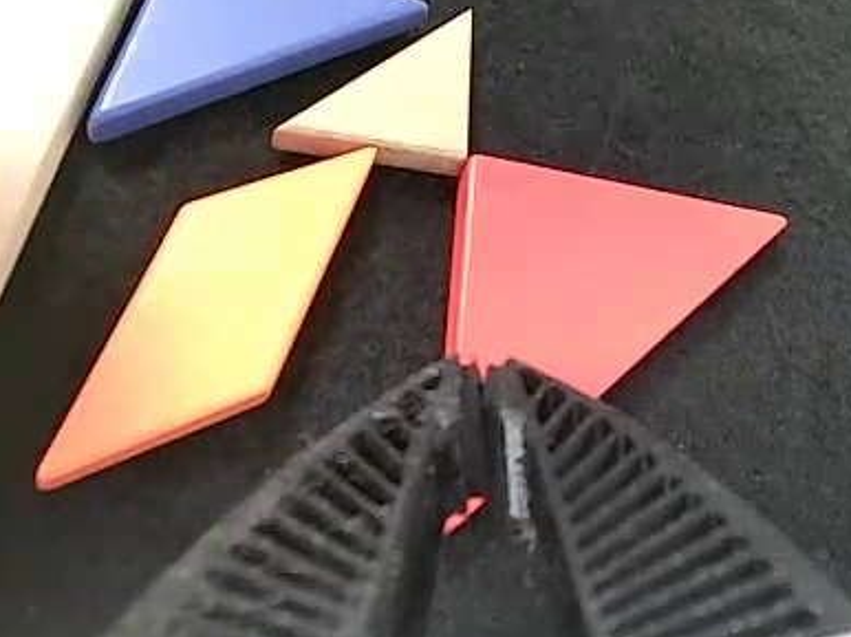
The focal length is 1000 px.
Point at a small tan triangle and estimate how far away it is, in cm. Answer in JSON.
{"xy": [397, 102], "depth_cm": 18.3}
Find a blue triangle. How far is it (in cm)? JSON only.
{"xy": [234, 18], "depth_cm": 17.7}
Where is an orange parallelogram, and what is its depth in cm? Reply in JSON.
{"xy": [210, 314], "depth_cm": 15.7}
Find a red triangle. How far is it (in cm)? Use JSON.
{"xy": [585, 256], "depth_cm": 18.0}
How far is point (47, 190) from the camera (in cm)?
16.2
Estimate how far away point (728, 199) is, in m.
0.20
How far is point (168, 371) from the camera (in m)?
0.15
